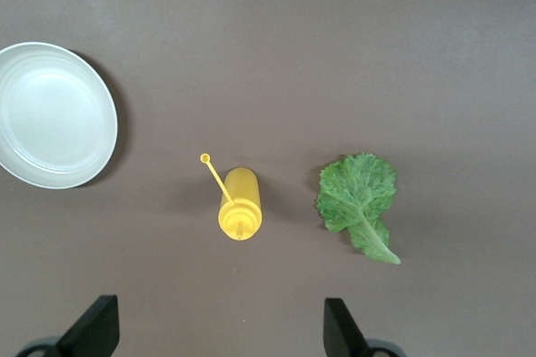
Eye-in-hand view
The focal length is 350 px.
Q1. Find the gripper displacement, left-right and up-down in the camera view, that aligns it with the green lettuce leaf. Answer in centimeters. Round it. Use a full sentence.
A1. Getting the TCP in line with the green lettuce leaf takes 17cm to the right and 1cm up.

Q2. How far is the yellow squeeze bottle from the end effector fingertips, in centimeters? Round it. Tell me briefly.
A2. Distance from the fingertips to the yellow squeeze bottle: 21cm.

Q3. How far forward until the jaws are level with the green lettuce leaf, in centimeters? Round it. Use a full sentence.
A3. Along where the gripper points, the separation between its tips and the green lettuce leaf is 33cm.

